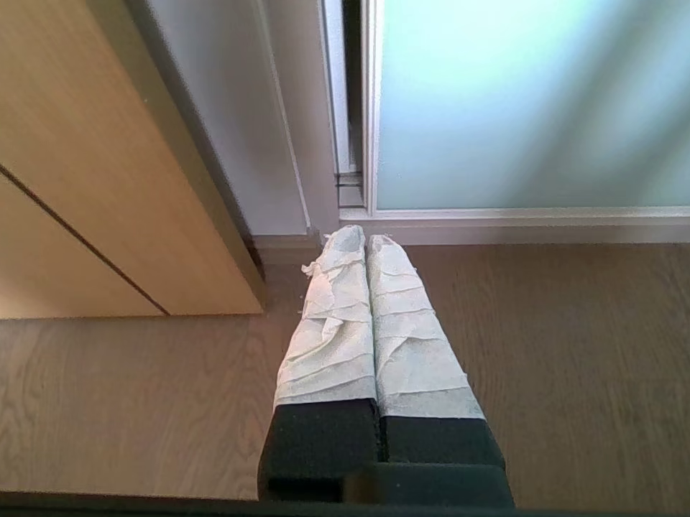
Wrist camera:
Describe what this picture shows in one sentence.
A gripper with two fingers wrapped in whitish tape points toward a white-framed frosted panel, with a light wood cabinet or piece of furniture on the left and a brown floor below.
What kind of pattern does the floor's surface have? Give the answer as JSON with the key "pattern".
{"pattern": "wood grain"}
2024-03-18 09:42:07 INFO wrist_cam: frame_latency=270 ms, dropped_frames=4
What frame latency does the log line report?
The log line reports a frame latency of 270 ms.
How far are pixel (285, 329) and the wooden floor located at (609, 373) from each other? A rough figure will do. Don't use digits.
forty-eight centimetres
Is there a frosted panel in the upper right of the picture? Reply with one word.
Yes
